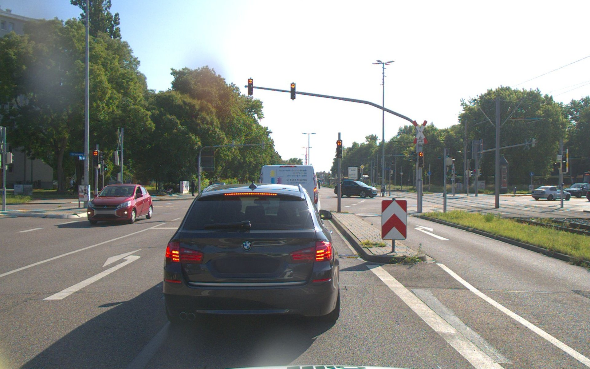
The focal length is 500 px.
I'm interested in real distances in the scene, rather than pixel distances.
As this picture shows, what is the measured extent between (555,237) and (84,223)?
16714 millimetres

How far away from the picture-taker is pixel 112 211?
19.0 metres

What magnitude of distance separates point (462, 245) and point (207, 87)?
54.3 metres

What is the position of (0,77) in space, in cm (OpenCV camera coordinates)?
(-3354, -1113, 5552)

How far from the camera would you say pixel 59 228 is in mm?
17606

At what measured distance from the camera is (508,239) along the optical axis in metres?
13.7

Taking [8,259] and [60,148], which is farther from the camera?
[60,148]

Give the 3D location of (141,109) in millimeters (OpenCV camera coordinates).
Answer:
(-16616, -7181, 51947)

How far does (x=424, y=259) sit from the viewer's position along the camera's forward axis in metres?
9.65

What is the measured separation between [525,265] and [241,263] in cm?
690

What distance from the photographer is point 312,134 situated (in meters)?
78.3

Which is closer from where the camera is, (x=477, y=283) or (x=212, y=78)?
(x=477, y=283)

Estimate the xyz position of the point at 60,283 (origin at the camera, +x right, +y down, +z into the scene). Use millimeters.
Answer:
(-3729, 1514, 7748)

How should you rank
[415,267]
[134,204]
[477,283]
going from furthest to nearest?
[134,204] → [415,267] → [477,283]

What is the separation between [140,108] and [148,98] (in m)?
6.83

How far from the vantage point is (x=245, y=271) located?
14.8 ft

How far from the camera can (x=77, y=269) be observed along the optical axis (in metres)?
8.95

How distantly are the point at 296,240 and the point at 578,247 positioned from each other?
9496 millimetres

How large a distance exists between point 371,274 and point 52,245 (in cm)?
849

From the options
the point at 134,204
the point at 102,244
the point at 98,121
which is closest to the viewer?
the point at 102,244

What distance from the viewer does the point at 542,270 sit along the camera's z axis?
9075 millimetres

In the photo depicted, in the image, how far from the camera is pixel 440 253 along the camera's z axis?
34.5 ft

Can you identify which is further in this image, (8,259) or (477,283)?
(8,259)
